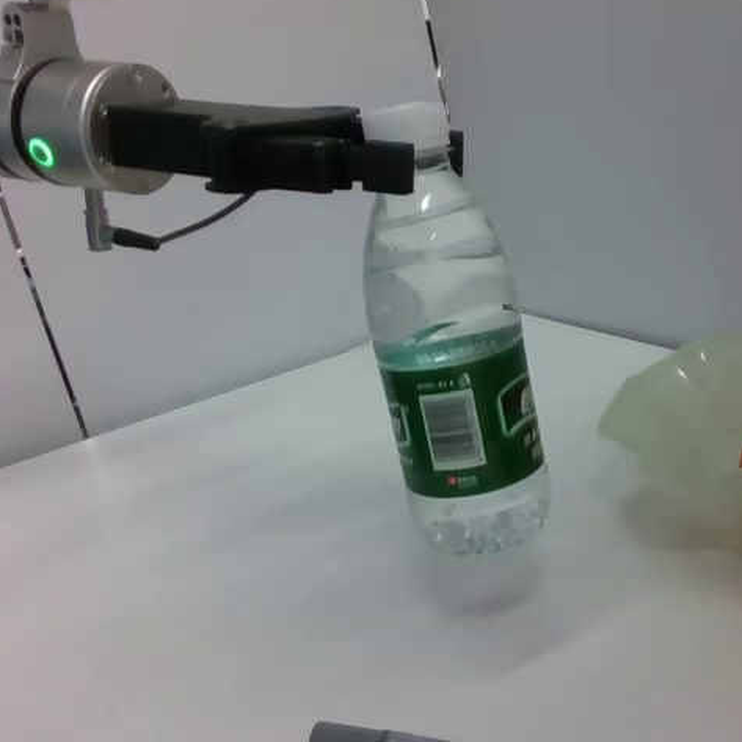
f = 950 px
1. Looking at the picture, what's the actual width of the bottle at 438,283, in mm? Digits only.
61
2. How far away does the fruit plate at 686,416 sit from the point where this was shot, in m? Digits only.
0.52
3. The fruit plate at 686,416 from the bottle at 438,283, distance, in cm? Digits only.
21
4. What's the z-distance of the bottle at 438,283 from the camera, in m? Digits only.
0.37
